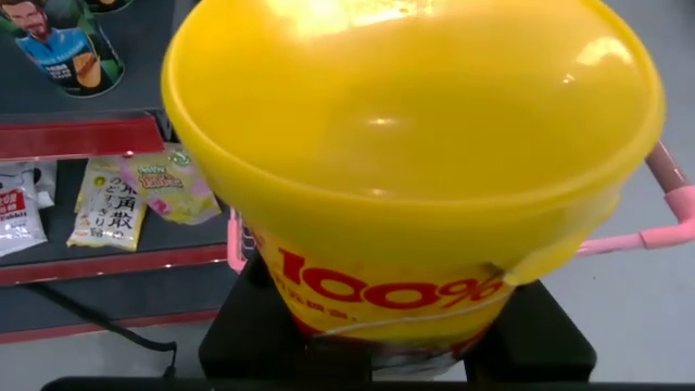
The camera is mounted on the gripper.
The distance from the camera to pixel x=678, y=137 is 172.6 centimeters.
The distance from the camera to pixel x=677, y=66 is 193.2 centimeters.
The distance from the camera to pixel x=135, y=175 is 64.6 centimeters.
